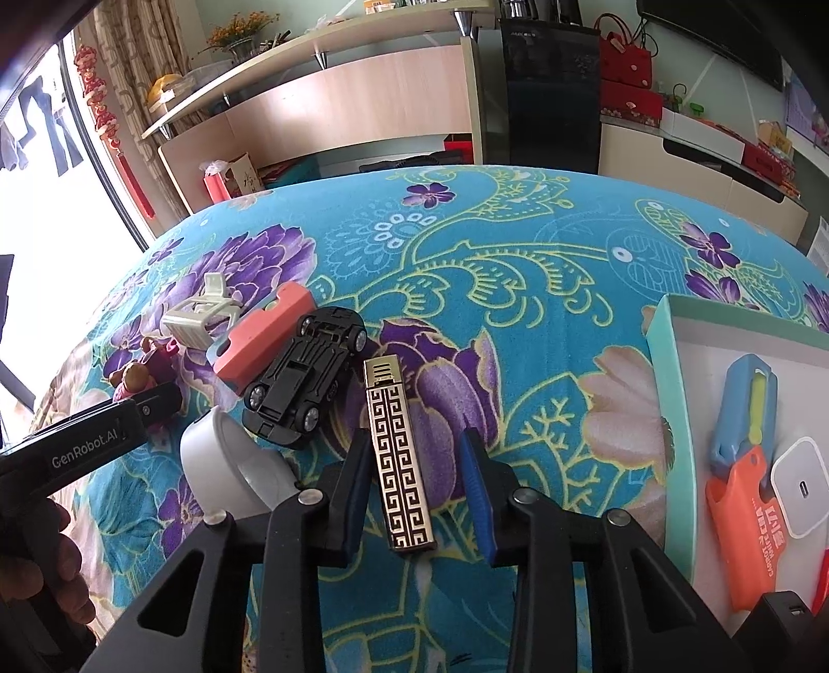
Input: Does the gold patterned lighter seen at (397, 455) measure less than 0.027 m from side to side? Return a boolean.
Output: true
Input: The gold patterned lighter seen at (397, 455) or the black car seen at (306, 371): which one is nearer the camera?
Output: the gold patterned lighter
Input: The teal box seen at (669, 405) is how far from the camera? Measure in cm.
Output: 10 cm
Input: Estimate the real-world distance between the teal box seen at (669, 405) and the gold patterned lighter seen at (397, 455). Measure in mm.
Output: 112 mm
